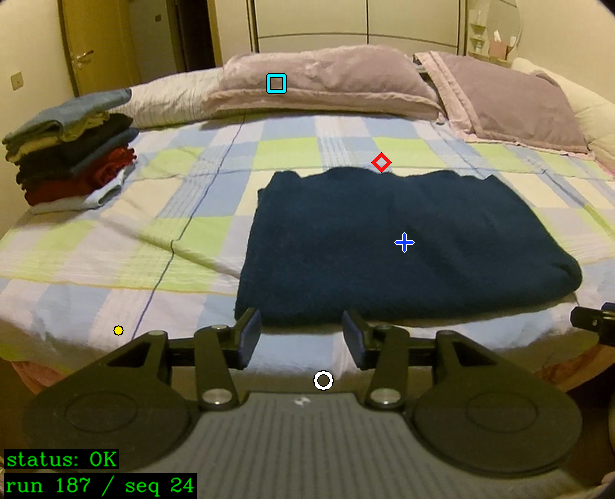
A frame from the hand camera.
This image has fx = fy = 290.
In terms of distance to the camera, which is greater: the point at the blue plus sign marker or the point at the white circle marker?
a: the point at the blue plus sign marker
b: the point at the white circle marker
a

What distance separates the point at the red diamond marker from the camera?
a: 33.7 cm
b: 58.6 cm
b

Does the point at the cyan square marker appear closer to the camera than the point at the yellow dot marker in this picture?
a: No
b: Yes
a

